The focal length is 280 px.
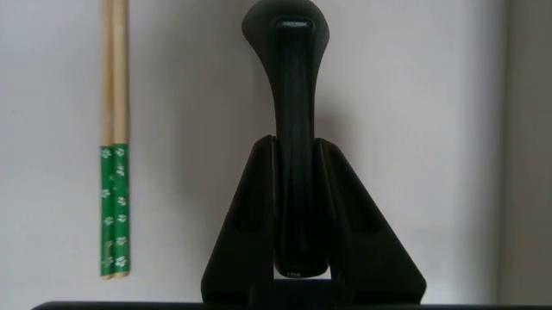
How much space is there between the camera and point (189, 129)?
170mm

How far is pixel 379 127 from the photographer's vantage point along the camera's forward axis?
17.6 centimetres

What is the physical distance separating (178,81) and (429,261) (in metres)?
0.19

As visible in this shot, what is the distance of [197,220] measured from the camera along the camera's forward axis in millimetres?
166

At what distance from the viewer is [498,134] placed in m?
0.17

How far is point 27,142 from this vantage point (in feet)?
0.53

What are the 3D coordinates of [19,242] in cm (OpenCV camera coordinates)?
(-14.6, 5.1, 15.9)

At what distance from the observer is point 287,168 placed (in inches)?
4.33

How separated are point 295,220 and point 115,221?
4.47 inches

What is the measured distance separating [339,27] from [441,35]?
0.07m

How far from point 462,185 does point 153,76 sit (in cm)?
20.2

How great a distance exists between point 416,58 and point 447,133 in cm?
5.2

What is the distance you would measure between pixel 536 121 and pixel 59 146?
0.867 ft

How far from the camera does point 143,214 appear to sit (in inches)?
6.49

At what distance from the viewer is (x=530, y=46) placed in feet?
0.50

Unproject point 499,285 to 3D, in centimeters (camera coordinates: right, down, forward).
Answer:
(13.1, 7.8, 16.4)

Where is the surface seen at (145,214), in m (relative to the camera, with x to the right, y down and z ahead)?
(-0.076, 0.036, 0.165)

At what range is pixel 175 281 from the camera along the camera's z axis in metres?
0.16
